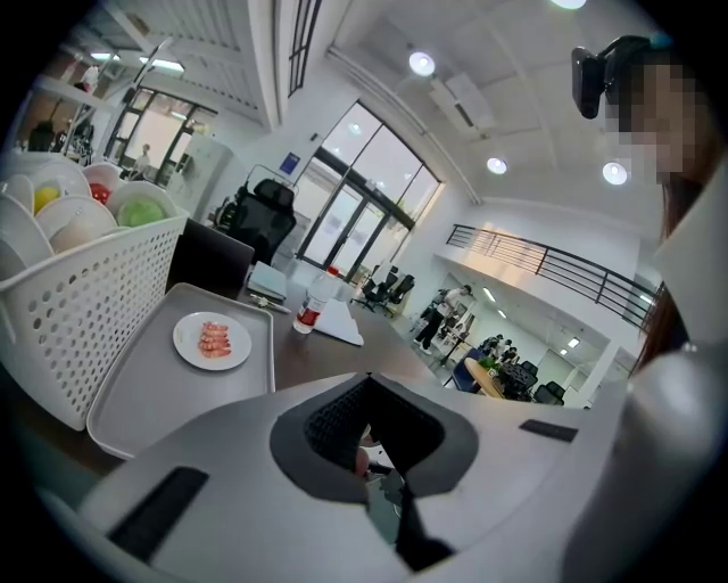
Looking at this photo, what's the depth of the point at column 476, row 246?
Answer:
About 438 cm
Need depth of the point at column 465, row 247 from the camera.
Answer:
About 463 cm
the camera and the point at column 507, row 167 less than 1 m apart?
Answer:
No
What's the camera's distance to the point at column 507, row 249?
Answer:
About 361 cm
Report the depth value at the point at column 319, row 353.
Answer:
About 47 cm
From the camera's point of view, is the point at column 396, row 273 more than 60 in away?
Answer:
Yes
